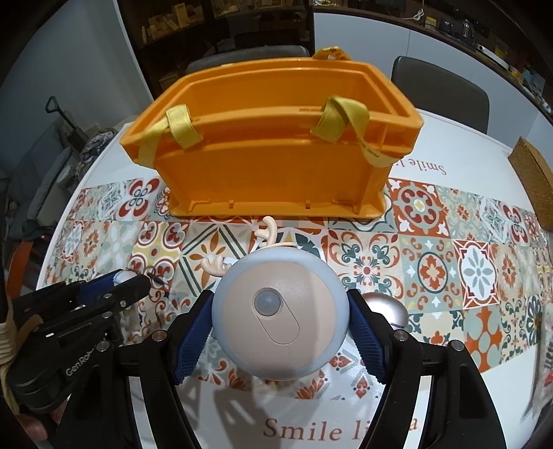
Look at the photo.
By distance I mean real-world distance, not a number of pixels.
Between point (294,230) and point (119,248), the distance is 274 mm.
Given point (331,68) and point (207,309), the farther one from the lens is point (331,68).
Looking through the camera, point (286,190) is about 235 mm away.
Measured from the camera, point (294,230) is 257 mm away.
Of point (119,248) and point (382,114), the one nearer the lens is point (382,114).
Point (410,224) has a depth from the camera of 246 mm.
